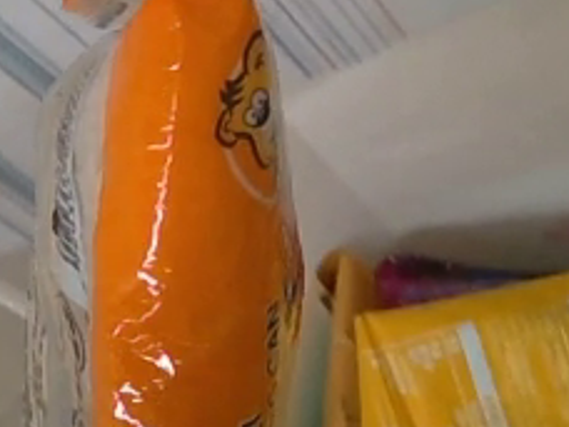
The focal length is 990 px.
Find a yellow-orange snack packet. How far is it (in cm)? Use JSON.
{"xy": [188, 245], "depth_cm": 7.3}
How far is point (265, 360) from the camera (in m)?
0.076
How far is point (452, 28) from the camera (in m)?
0.206
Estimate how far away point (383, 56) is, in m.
0.215
